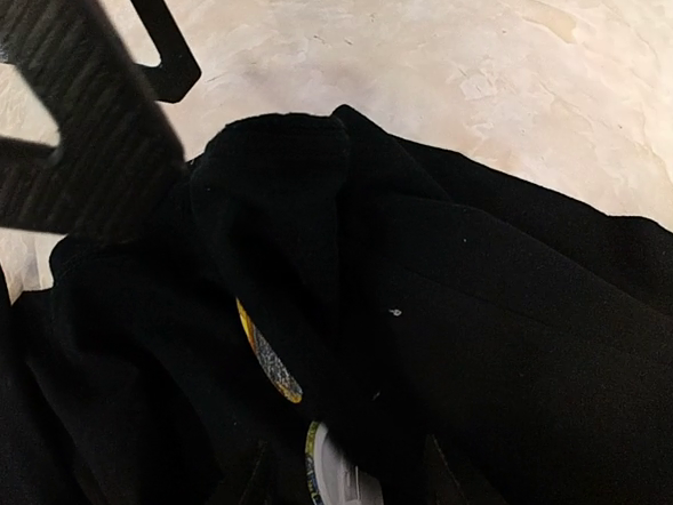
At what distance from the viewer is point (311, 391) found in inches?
3.80

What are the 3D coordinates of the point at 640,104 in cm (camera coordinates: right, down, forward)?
(15.3, -7.4, 14.5)

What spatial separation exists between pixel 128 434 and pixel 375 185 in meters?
0.12

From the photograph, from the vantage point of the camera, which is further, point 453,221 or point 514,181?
point 514,181

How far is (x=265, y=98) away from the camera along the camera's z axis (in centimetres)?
17.4

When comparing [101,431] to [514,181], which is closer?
[101,431]

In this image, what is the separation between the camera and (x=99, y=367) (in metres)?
0.12

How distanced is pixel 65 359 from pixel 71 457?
0.144 ft

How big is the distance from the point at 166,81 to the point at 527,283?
0.447ft

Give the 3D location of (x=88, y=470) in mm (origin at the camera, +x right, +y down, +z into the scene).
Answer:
(-102, 90, 121)

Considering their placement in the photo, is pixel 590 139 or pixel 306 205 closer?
pixel 306 205

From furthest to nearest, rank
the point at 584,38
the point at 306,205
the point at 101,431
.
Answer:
the point at 584,38
the point at 101,431
the point at 306,205

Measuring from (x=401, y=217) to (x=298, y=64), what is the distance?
108 millimetres

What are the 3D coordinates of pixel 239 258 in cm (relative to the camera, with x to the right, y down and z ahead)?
(-2.3, 0.2, 9.2)

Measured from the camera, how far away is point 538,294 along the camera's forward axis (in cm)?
11.0

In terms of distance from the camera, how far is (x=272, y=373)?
109mm

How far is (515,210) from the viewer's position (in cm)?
13.4

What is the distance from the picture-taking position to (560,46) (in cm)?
16.1

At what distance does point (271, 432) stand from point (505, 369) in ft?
0.26

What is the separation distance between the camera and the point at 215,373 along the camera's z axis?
0.419 feet

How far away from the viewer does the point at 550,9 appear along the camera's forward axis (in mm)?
170

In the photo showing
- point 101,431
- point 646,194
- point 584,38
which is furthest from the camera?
point 584,38
